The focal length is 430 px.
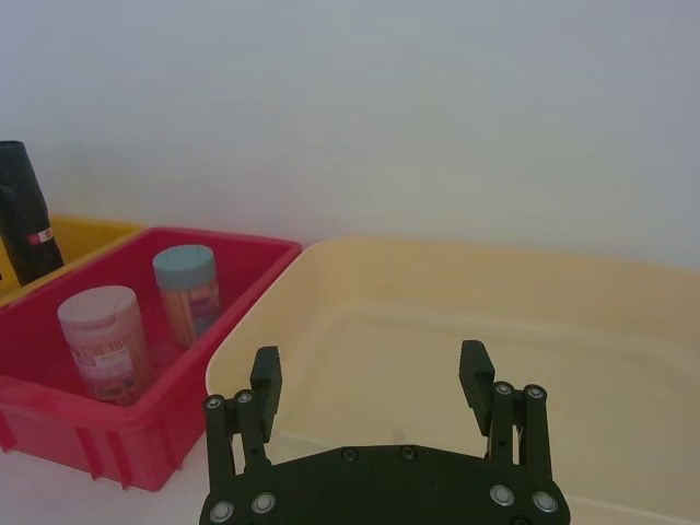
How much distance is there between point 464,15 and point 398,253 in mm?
199

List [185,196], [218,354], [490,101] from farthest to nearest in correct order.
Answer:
1. [185,196]
2. [490,101]
3. [218,354]

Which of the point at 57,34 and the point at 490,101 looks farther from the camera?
the point at 57,34

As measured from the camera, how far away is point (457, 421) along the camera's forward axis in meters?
0.299

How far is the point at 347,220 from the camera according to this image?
1.417 ft

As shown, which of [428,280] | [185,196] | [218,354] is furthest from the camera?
[185,196]

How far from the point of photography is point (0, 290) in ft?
1.487

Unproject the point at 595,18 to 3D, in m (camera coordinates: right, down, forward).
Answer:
(0.175, -0.176, 0.306)

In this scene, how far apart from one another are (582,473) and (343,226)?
283 mm

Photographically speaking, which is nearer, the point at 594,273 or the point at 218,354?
the point at 218,354

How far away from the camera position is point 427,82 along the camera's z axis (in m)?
0.356

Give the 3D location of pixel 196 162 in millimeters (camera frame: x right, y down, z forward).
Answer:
(-165, -106, 453)

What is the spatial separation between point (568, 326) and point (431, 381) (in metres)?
0.139

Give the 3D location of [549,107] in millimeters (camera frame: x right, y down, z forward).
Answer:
(157, -123, 340)

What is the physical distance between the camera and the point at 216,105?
16.52 inches

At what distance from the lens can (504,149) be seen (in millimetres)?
362

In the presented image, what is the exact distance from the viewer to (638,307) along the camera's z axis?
35.5 cm

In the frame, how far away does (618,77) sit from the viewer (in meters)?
0.318

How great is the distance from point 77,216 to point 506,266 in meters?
0.501

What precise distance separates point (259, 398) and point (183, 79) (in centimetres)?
37.5

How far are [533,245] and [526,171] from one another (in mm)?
68

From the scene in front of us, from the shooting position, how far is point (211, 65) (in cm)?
40.3
